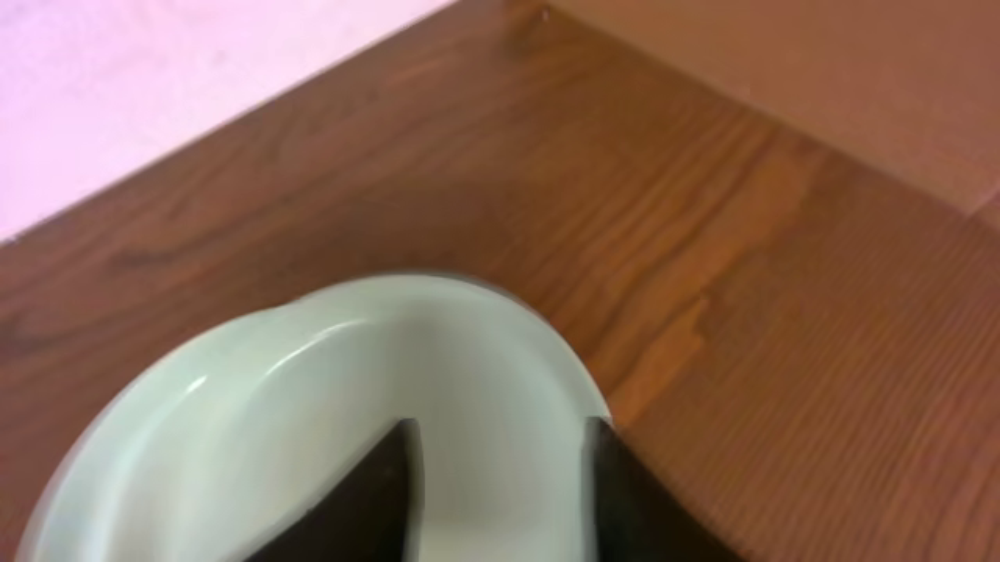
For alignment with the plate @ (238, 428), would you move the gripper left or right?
left
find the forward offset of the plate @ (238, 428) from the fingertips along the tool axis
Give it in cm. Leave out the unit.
11.2
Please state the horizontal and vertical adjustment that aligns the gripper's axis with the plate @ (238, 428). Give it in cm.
12.0 to the left, then 9.0 down
